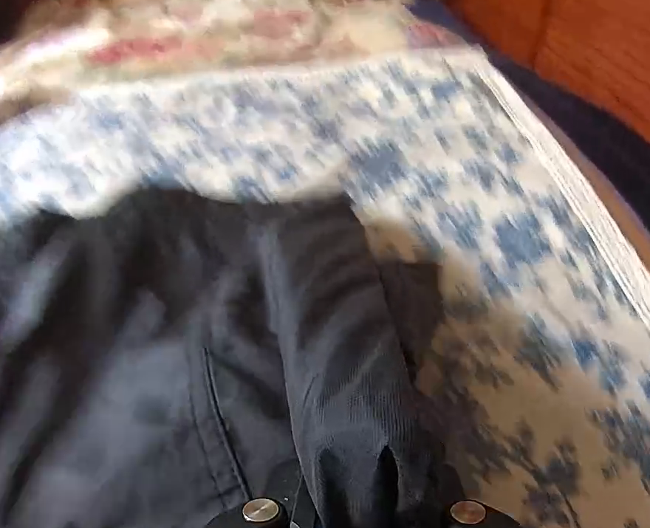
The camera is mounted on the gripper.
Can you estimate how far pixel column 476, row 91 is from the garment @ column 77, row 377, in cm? 55.6 centimetres
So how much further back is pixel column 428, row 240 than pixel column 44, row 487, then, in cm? 22.3 centimetres.
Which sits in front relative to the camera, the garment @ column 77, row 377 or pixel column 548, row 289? It looks like the garment @ column 77, row 377 is nearer.
